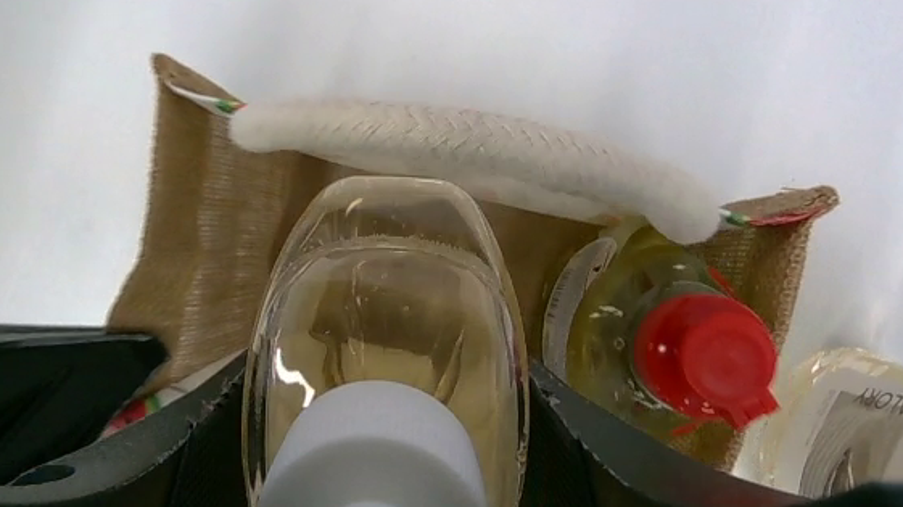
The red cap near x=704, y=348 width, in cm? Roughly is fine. 3
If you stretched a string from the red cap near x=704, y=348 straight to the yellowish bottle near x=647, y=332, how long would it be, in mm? 18
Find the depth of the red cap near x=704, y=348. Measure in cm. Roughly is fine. 14
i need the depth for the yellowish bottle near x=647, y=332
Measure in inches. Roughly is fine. 6
